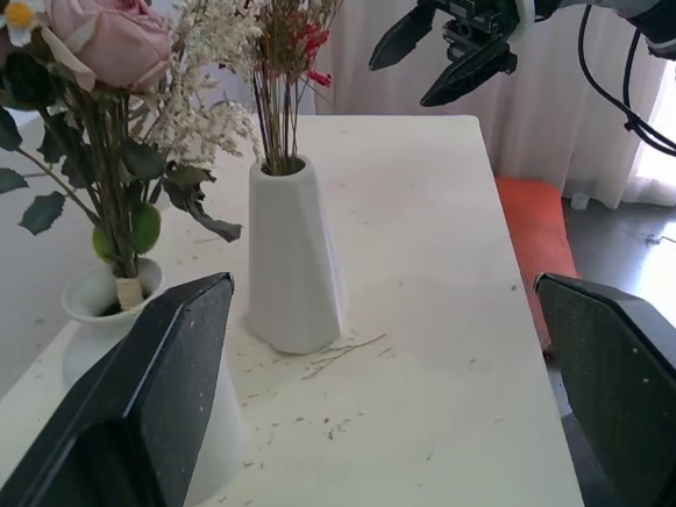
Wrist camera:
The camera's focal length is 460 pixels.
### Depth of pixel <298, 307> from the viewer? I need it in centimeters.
I'd estimate 34.3 centimeters.

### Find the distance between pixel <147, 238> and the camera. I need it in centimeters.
It's roughly 22.3 centimeters from the lens.

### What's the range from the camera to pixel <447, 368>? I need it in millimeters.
It's 343 millimeters away.

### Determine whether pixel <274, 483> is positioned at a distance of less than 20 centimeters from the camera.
No

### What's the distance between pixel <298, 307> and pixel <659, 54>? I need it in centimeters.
Close to 36.3 centimeters.

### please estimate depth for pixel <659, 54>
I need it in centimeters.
Maybe 37.6 centimeters.

